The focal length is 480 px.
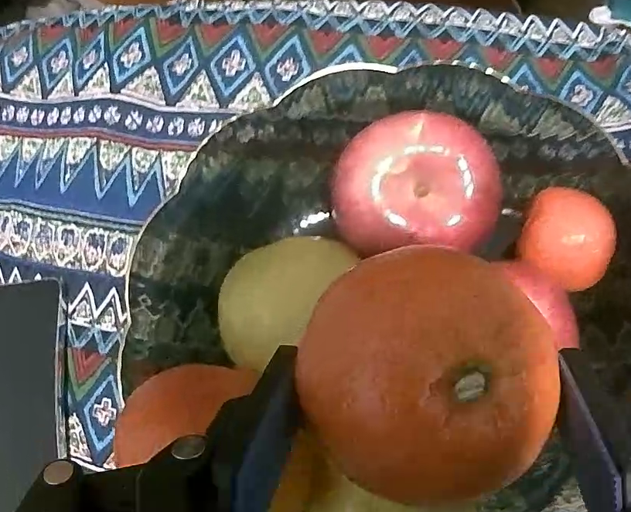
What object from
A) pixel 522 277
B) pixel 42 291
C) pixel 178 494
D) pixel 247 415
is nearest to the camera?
pixel 178 494

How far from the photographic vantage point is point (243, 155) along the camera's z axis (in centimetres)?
21.4

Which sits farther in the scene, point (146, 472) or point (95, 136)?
point (95, 136)

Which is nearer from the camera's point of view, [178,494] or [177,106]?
[178,494]

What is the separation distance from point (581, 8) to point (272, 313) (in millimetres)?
474

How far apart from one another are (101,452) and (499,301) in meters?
0.208

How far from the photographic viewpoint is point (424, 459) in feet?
0.268

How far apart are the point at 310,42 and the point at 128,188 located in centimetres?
13.6

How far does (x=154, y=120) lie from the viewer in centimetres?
26.5

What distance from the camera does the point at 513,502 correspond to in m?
0.180

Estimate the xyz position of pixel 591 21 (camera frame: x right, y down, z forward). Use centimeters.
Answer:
(25.4, -22.8, 35.7)

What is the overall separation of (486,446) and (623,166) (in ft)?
0.522

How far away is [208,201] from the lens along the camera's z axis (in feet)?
0.701

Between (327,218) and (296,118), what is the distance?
50 mm

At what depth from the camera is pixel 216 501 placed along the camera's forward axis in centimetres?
7.2

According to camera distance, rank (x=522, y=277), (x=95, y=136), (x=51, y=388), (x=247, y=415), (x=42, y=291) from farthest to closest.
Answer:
(x=95, y=136) → (x=42, y=291) → (x=51, y=388) → (x=522, y=277) → (x=247, y=415)

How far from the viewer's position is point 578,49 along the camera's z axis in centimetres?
24.9

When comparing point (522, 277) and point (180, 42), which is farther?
point (180, 42)

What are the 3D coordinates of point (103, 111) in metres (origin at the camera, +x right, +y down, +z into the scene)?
(-0.135, -0.084, 0.263)

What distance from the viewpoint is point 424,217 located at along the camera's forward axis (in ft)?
0.574

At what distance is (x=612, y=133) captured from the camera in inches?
8.70

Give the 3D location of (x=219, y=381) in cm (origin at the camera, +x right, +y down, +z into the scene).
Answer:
(-3.1, 3.9, 14.5)

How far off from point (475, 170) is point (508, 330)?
105 millimetres
